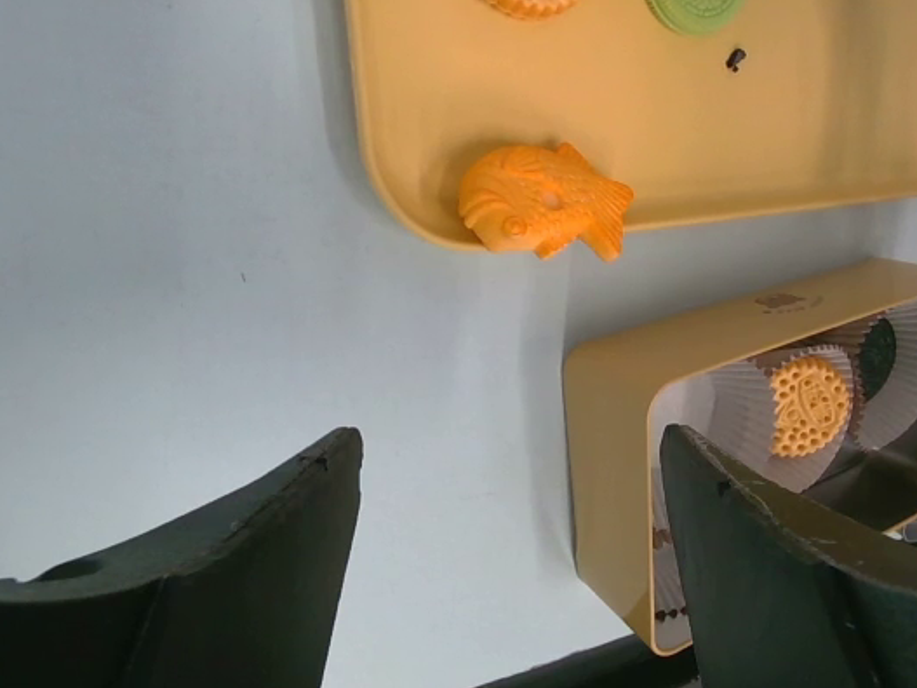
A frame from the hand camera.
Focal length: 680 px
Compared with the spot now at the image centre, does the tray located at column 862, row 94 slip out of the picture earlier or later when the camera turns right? Later
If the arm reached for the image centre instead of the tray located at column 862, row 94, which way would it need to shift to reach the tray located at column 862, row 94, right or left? Right
